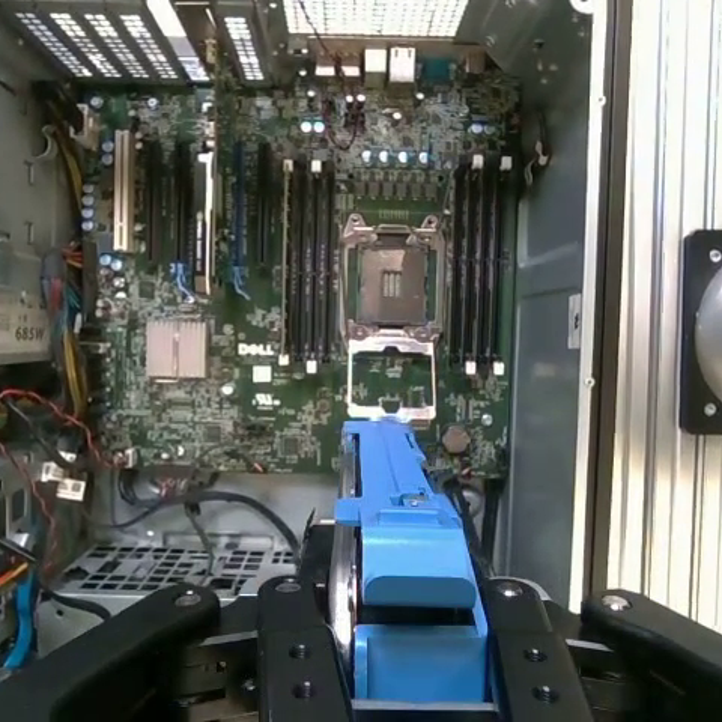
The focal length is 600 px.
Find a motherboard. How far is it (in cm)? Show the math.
Position in the image: (301, 262)
Endpoints: (90, 265), (511, 268)
Size in the image = sqrt((511 - 90)^2 + (268 - 265)^2) = 421 px
Physical size ≈ 31.5 cm
Distance = focal length * physical size / size in the image = 600 * 31.5 / 421 = 44.9 cm
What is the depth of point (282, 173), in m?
0.44
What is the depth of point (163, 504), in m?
0.45
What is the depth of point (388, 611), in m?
0.11
